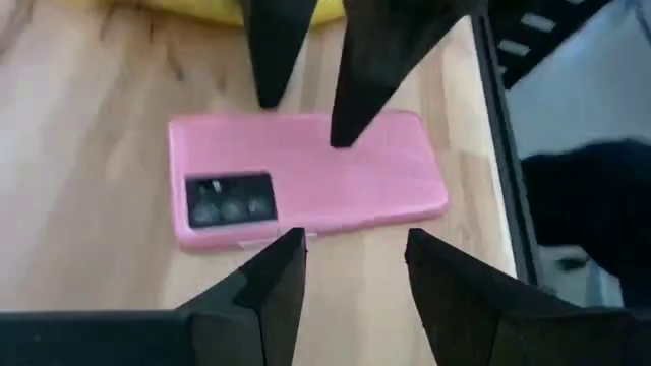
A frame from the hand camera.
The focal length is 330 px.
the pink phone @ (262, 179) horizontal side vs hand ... Left.
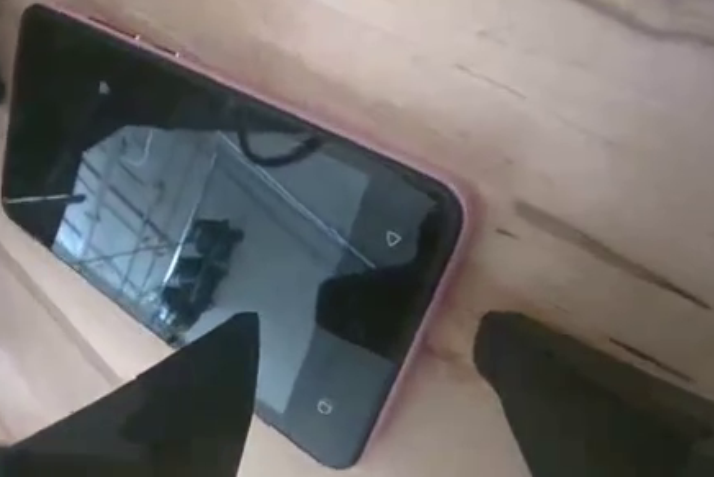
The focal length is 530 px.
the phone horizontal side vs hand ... Left.
